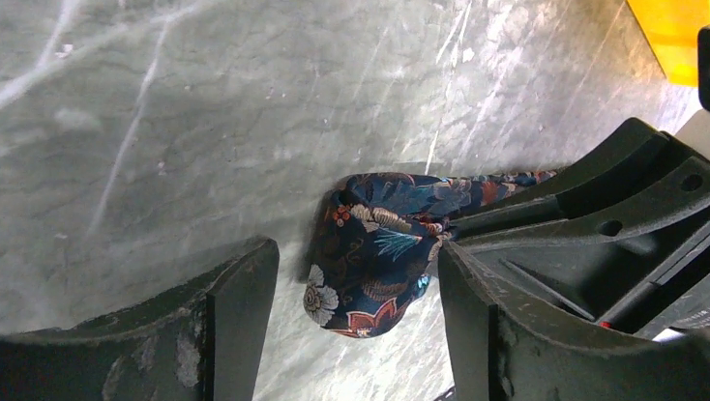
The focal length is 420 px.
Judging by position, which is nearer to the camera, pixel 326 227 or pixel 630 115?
pixel 326 227

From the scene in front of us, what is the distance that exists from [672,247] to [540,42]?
0.134m

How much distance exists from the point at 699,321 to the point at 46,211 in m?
0.255

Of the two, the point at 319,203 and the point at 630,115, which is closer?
the point at 319,203

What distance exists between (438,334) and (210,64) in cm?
23.9

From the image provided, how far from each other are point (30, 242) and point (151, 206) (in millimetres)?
28

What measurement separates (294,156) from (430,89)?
7.4 centimetres

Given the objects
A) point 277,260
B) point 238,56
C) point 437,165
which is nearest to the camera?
point 238,56

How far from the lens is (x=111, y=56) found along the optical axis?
0.101 m

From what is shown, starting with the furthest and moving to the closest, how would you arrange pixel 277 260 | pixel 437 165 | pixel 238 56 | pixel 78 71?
pixel 437 165, pixel 277 260, pixel 238 56, pixel 78 71

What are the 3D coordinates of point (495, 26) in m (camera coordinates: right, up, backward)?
(0.068, 0.084, -0.198)

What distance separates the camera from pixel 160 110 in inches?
4.46

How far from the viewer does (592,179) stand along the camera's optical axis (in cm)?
18.7

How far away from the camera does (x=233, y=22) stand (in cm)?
11.7

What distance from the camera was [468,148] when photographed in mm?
224

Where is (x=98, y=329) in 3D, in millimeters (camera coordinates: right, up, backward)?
(-43, -22, -72)

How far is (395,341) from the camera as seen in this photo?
0.251 m

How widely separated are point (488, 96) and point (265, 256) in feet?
0.490

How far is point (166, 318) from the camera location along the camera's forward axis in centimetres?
8.0

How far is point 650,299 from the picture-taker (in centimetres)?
17.4

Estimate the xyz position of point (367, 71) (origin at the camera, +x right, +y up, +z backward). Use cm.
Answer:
(0.5, 4.8, -15.6)

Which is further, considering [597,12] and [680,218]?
[597,12]

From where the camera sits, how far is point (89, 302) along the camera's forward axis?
12.0cm
